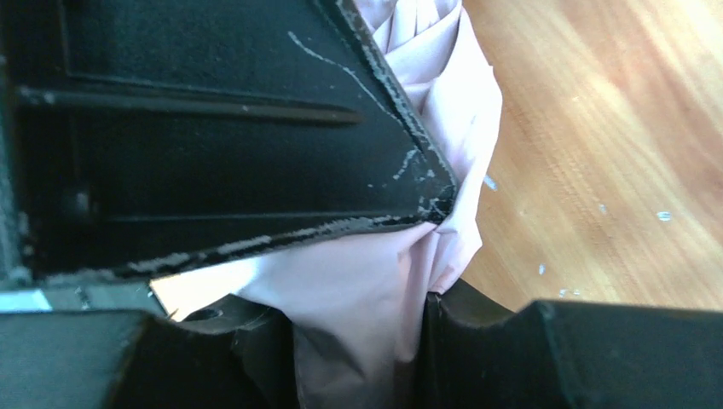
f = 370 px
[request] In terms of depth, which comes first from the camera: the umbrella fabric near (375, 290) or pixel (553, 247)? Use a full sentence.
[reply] Checking the umbrella fabric near (375, 290) against pixel (553, 247), the one with less depth is the umbrella fabric near (375, 290).
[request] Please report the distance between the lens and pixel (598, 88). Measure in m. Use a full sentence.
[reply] The camera is separated from pixel (598, 88) by 0.113 m.
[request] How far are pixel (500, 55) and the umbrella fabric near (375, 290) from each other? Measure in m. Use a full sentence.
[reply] Pixel (500, 55) and the umbrella fabric near (375, 290) are 0.091 m apart.
